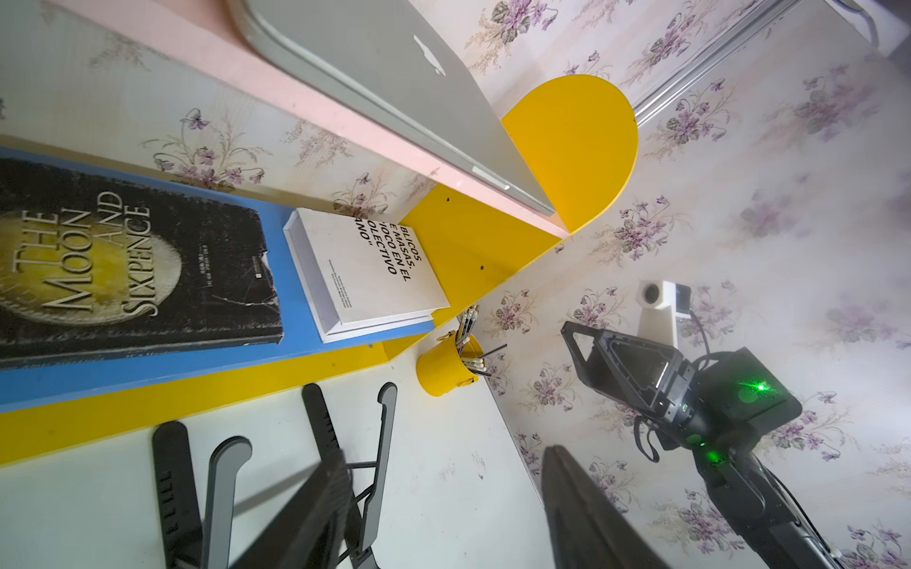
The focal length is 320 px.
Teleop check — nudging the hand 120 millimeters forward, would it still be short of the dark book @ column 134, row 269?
yep

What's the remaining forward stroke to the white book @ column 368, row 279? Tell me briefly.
Approximately 315 millimeters.

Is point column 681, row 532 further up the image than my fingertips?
Nope.

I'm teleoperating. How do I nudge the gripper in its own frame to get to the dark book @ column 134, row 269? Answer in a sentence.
Move the gripper 259 millimeters left, 22 millimeters down and 175 millimeters forward.

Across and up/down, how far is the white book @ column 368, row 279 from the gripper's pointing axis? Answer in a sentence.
Move 108 millimeters left and 101 millimeters down.

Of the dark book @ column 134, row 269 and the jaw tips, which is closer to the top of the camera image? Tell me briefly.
The dark book @ column 134, row 269 is closer to the top edge than the jaw tips.

